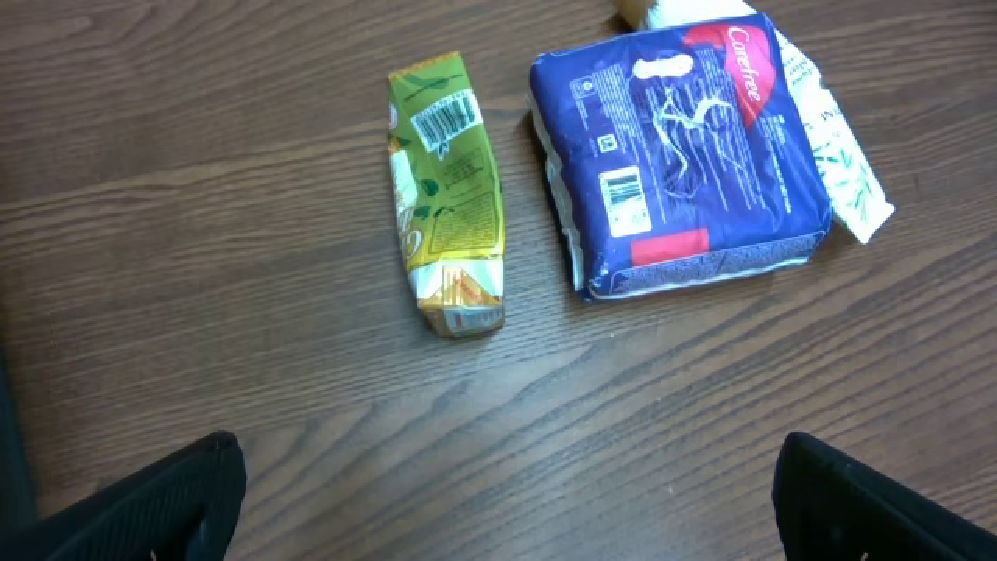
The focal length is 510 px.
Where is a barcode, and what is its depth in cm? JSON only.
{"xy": [452, 116], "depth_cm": 24.3}
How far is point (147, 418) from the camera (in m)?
0.253
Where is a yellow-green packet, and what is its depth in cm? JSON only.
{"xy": [444, 172], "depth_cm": 25.0}
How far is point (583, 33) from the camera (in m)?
0.335
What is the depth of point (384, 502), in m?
0.248
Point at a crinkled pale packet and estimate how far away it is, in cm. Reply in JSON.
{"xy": [863, 209], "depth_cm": 26.8}
